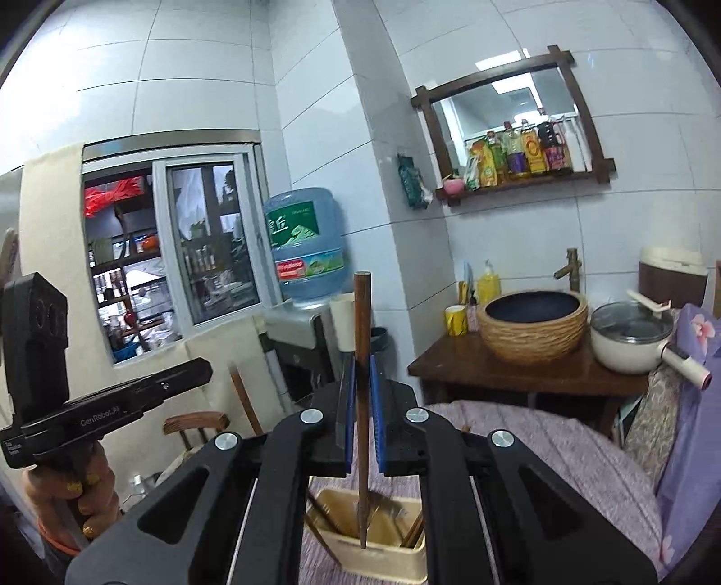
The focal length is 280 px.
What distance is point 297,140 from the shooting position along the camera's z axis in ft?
3.55

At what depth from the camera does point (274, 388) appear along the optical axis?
108.4 cm

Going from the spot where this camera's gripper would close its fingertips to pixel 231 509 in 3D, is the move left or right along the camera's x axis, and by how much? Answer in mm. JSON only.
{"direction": "left", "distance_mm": 35}

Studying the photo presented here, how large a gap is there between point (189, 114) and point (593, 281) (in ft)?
5.72

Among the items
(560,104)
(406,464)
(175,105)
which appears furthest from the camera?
(175,105)

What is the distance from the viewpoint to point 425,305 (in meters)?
1.02

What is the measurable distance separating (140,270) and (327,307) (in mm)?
792

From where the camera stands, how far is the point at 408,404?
87 millimetres

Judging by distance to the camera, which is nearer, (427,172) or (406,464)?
(406,464)

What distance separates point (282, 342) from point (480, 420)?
73.6cm

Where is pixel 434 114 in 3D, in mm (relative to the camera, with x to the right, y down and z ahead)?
(323, -779, 1010)

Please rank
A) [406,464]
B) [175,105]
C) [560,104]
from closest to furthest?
[406,464] → [560,104] → [175,105]

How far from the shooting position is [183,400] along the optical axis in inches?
31.50

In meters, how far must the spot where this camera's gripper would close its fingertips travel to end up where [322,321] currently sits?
0.75

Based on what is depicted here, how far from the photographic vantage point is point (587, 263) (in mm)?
787

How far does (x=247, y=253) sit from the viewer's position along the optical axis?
1.11m

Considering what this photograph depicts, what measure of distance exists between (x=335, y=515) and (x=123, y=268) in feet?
3.63

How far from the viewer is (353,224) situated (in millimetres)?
996

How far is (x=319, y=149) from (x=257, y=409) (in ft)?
3.59

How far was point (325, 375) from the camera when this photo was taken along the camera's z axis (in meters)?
0.88

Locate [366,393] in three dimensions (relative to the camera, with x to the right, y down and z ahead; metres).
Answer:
(0.002, 0.047, 0.120)

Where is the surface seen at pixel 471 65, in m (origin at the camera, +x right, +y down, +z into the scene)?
(0.477, -0.974, 0.828)

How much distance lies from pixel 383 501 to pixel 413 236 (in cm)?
87.3

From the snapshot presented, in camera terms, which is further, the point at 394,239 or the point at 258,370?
the point at 258,370

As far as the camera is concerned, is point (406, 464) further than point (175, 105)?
No

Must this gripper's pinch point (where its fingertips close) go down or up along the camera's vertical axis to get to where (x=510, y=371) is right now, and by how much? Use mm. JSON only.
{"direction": "down", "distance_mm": 197}

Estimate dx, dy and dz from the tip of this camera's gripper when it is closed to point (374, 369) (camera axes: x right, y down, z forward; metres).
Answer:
(0.004, -0.005, -0.022)
